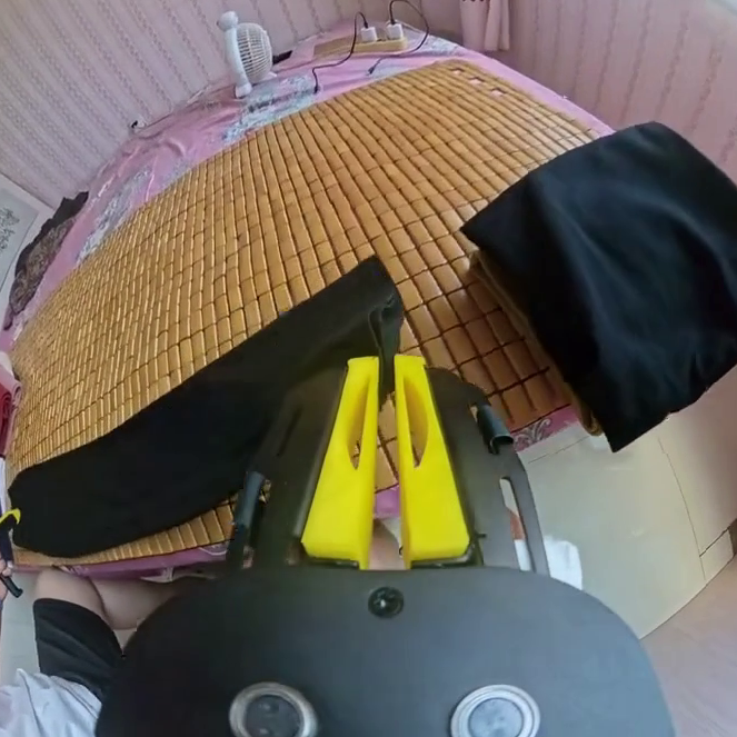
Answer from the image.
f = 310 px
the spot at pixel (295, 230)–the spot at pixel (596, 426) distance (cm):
48.2
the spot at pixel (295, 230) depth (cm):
45.8
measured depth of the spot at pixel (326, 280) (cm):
40.5
